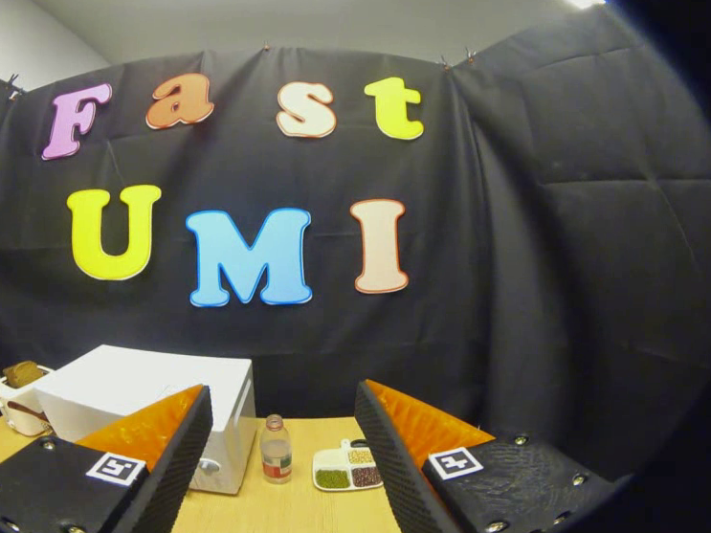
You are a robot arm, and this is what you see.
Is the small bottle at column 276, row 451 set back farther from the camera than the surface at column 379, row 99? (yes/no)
No.
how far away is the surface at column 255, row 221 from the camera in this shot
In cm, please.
Roughly 79cm.
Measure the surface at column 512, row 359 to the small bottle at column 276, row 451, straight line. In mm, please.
Roughly 643mm.
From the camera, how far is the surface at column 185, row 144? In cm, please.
Roughly 71cm.
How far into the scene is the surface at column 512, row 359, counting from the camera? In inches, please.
Roughly 29in.
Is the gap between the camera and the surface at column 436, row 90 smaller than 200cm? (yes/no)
Yes.
